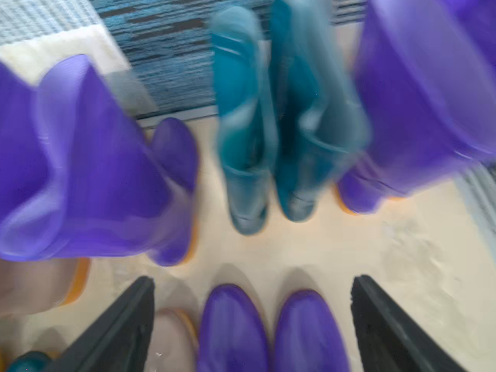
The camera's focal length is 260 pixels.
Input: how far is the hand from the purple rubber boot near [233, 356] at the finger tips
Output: Around 279 mm to the purple rubber boot near [233, 356].
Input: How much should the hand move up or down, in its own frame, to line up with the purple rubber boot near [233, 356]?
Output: The up/down offset of the purple rubber boot near [233, 356] from the tool axis, in the gripper's frame, is 255 mm down.
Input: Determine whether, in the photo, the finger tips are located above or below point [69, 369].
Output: In the photo, the finger tips are above point [69, 369].
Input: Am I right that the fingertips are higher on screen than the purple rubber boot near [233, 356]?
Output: Yes.
